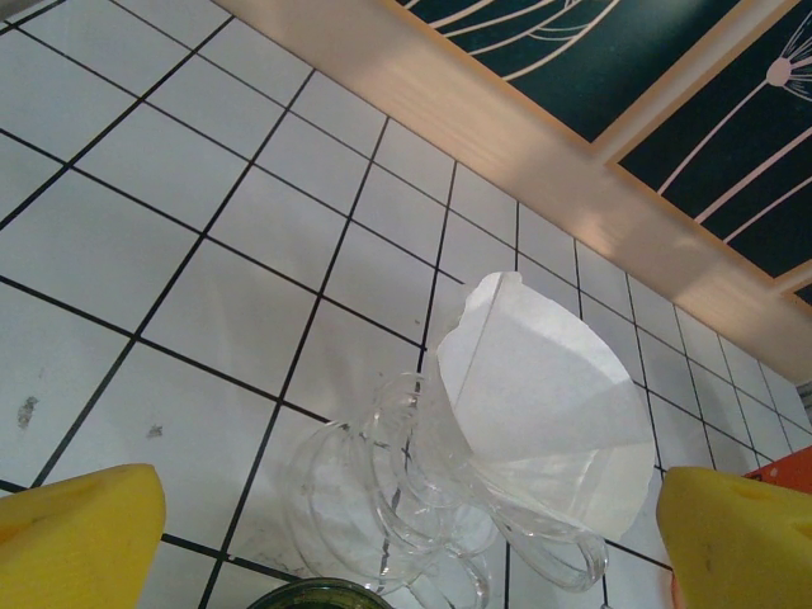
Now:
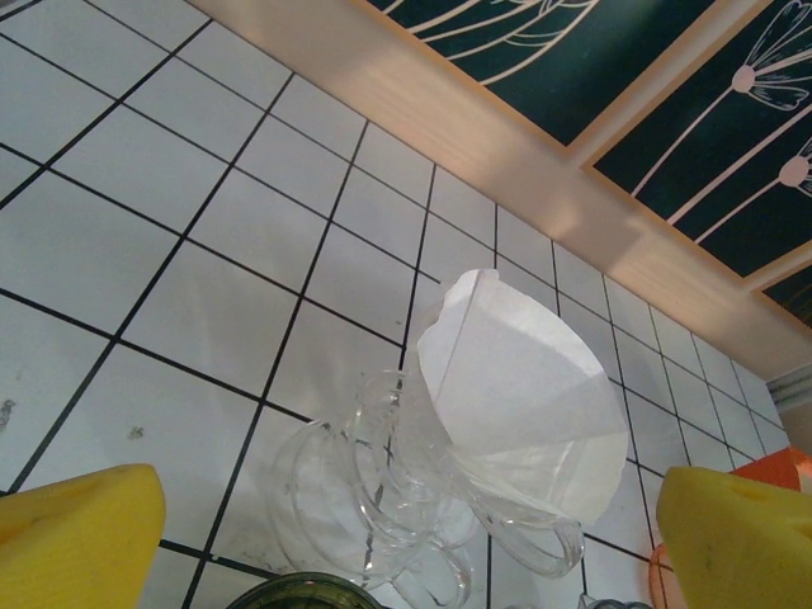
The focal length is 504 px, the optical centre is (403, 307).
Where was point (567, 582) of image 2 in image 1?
[589, 594]
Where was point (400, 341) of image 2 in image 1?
[419, 341]
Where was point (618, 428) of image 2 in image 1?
[644, 437]
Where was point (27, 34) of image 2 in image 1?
[53, 34]
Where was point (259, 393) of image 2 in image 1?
[277, 393]
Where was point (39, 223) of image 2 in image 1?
[63, 222]
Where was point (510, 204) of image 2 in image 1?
[532, 202]
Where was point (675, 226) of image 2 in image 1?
[703, 225]
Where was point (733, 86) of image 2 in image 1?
[768, 80]
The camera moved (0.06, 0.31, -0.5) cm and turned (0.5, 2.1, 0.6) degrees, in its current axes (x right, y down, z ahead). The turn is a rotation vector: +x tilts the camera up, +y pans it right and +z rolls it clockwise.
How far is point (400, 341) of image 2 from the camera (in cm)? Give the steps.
Match in image 1: (419, 341)
Lens distortion: small
With the camera's turn undone = (419, 341) rotated by (-0.5, -2.1, -0.6) degrees = (401, 345)
Disparity in y = 345 - 341 = 4 px, too small to triangulate
Depth ~ 44.1 cm
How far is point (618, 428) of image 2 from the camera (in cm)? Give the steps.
Match in image 1: (644, 437)
Lens distortion: small
With the camera's turn undone = (644, 437) rotated by (-0.5, -2.1, -0.6) degrees = (624, 437)
Disparity in y = 437 - 428 = 9 px, too small to triangulate
Depth ~ 22.4 cm
